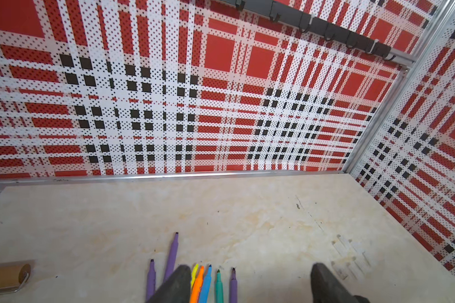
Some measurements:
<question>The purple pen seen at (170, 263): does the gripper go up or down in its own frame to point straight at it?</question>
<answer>Down</answer>
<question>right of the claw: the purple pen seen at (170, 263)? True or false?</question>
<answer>False</answer>
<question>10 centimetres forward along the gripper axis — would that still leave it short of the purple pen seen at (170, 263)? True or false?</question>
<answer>True</answer>
